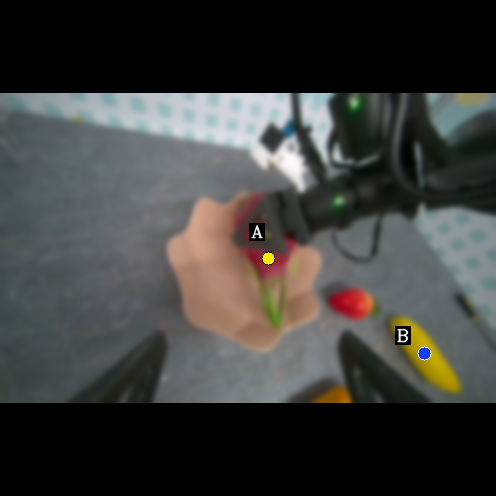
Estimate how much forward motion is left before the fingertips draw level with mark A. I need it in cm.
15.3 centimetres

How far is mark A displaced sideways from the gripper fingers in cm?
2.8 centimetres right

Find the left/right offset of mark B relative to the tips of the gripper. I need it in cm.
32.1 centimetres right

